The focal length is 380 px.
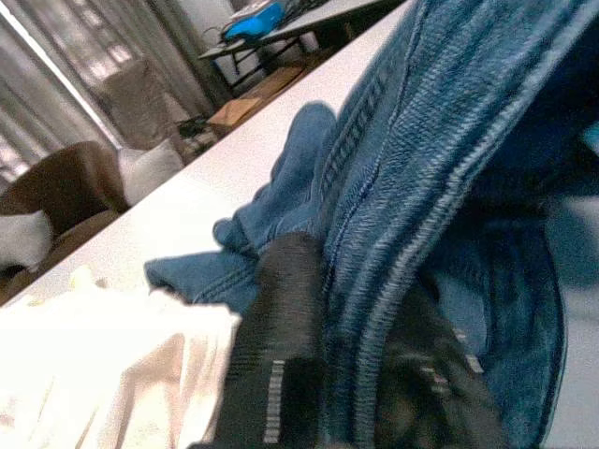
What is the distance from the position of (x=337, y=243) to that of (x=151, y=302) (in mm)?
222

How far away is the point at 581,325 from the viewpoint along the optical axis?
0.548ft

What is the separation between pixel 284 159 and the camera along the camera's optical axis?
0.872 feet

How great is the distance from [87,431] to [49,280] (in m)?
0.503

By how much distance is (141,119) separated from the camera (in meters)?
1.176

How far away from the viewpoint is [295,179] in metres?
0.243

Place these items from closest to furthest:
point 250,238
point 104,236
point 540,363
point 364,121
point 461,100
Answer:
point 461,100 → point 364,121 → point 540,363 → point 250,238 → point 104,236

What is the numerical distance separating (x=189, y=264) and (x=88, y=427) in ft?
0.370

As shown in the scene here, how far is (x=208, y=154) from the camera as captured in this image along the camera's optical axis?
26.34 inches

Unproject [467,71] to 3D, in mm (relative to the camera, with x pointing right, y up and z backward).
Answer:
(27, 25, -62)

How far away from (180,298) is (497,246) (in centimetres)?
19.1

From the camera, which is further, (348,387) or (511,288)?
(511,288)

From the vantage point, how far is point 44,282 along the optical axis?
1.886 ft

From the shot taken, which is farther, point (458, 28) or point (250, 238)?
point (250, 238)

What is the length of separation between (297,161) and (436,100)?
187 mm

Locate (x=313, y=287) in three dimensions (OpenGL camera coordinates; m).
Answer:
(0.002, -0.011, -0.063)

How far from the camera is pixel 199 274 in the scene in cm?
24.5

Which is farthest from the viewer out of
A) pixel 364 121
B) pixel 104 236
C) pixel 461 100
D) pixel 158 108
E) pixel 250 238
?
pixel 158 108

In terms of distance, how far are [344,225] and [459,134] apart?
0.082 feet

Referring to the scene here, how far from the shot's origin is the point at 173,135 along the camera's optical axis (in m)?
1.161

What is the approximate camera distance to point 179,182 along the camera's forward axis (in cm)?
63.0

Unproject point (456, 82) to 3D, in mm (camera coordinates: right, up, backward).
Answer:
(26, 24, -63)

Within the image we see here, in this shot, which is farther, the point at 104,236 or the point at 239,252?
the point at 104,236
